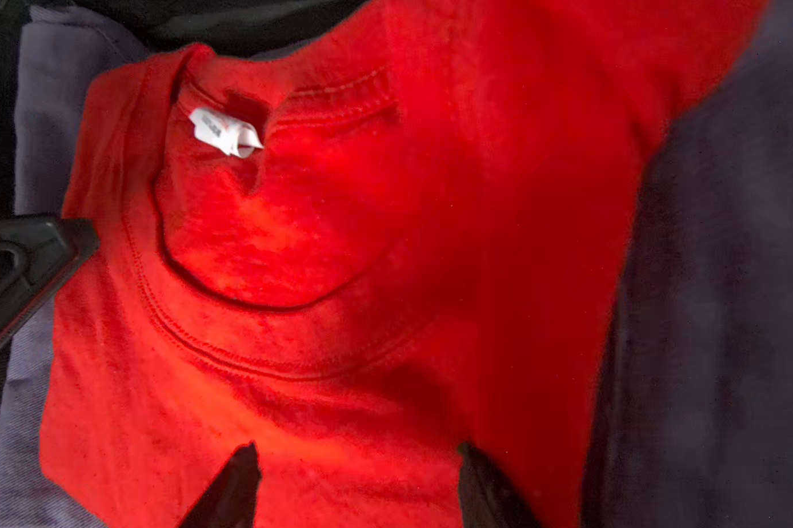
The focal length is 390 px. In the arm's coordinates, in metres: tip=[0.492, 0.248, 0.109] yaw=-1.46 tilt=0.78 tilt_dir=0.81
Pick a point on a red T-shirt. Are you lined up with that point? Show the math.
Red T-shirt: at (382, 254)
Where the gripper would land if it went straight down: (364, 453)
Gap right in the image ≈ 0.006 m
Gap up in the image ≈ 0.049 m
Image right, in the arm's axes = (cos(yaw), sin(yaw)) = (cos(-1.46), sin(-1.46)) = (0.111, -0.994)
Image up, in the arm's axes = (-sin(yaw), cos(yaw)) = (0.994, 0.111)
Move = gap right × image right + gap up × image up = 0.006 × (0.111, -0.994) + 0.049 × (0.994, 0.111) = (0.049, -0.001) m
Target = tip + move = (0.492, 0.248) + (0.049, -0.001) = (0.541, 0.247) m
Length of the move = √(0.049² + (-0.001)²) = 0.049 m
Lined up (within 0.02 m)? 0.049 ≥ 0.02, so no
